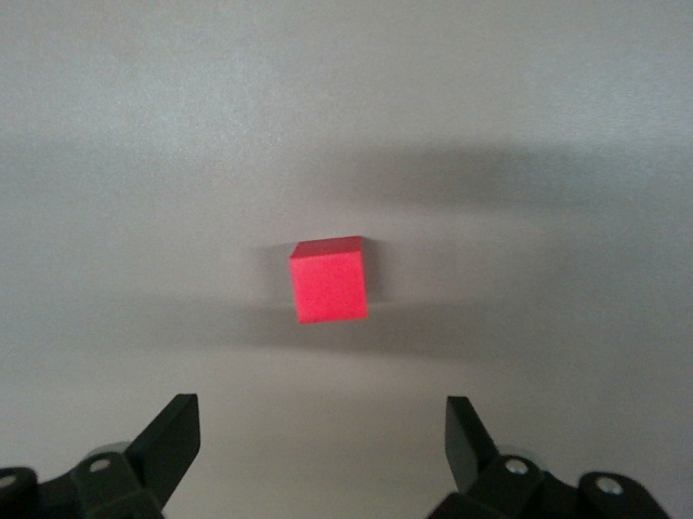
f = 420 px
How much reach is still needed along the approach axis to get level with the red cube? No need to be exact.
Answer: Around 31mm forward.
